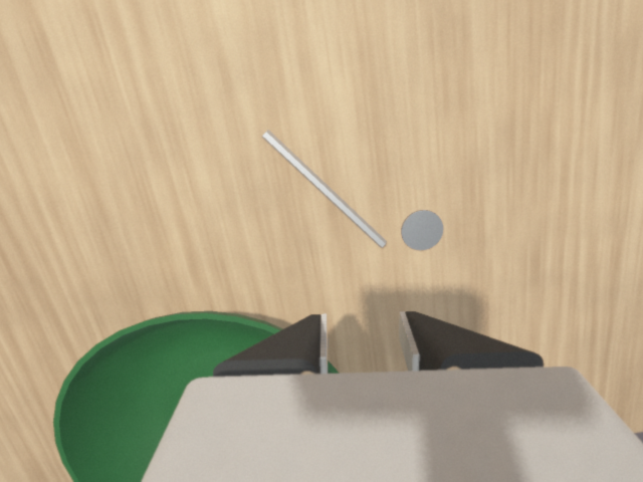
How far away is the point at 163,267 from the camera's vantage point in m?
0.233

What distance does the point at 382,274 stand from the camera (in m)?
0.236

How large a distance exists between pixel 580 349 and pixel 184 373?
0.242 metres

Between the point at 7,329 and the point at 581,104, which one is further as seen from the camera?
the point at 7,329

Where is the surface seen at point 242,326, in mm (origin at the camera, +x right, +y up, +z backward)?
(-43, -47, -231)

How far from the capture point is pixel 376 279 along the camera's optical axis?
23.7 centimetres

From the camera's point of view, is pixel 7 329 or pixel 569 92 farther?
pixel 7 329

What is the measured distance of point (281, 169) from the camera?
0.701 feet

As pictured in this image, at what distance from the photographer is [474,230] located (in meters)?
0.227

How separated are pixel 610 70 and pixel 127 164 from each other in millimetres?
239

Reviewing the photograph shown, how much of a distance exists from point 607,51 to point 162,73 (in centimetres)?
20.9

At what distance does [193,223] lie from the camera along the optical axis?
224 millimetres

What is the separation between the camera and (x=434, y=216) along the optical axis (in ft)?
0.726

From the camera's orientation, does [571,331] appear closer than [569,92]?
No

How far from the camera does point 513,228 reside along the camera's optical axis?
22.6 cm

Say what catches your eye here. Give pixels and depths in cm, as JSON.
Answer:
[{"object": "coin", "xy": [422, 230], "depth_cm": 22.4}, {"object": "bowl", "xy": [141, 389], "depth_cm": 25.3}]

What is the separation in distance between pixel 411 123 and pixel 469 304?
111 mm

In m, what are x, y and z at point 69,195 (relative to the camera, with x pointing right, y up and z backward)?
(-0.128, 0.023, -0.218)
